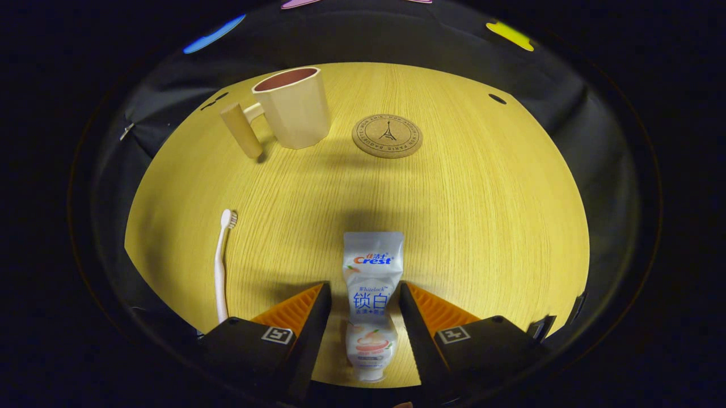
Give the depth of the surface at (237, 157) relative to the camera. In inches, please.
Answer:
The depth is 8.2 in.
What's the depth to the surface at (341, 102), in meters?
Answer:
Roughly 0.251 m from the viewpoint.
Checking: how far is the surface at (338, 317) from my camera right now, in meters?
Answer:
The depth is 0.128 m.
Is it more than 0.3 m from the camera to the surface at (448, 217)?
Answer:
no
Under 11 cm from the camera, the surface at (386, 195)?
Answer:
no
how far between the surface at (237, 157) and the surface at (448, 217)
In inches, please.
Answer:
Straight line: 11.2 in.
